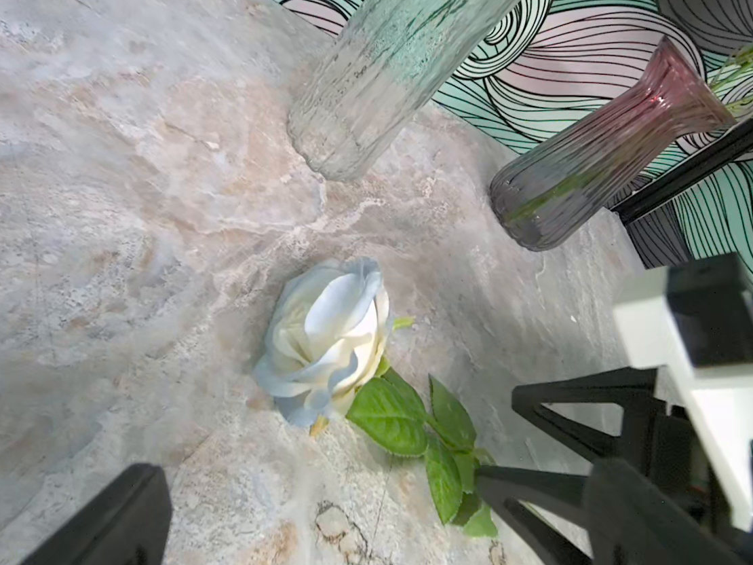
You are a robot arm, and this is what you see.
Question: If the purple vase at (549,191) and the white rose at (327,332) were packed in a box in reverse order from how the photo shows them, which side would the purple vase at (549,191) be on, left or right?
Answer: Left.

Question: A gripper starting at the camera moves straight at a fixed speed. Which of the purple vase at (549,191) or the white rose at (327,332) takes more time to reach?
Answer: The purple vase.

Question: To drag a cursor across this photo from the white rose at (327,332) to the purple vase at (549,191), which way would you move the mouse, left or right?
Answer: Right.

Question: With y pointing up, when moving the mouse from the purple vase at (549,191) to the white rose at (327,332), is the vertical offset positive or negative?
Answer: Negative.

